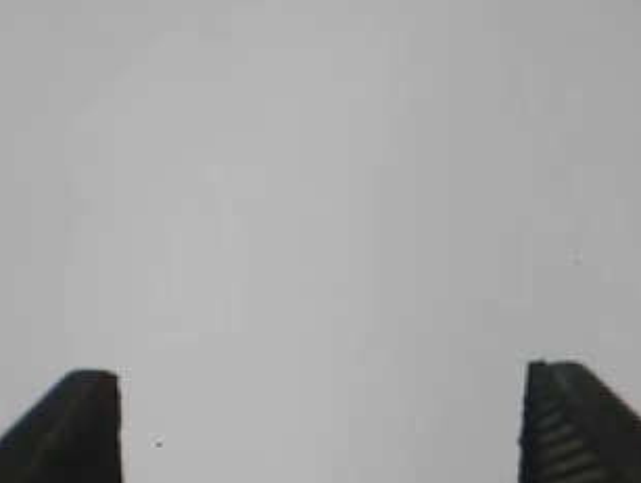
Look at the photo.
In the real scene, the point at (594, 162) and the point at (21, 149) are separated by 0.248 metres, point to point.
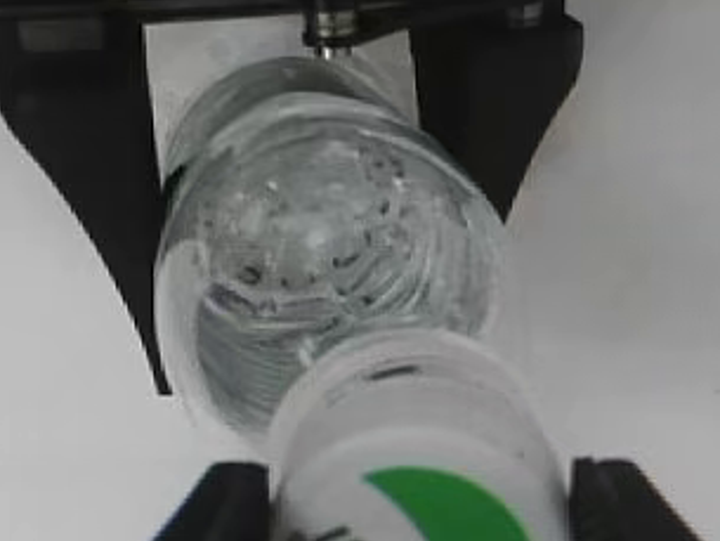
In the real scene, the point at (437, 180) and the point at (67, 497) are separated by 0.168 metres, point to point.
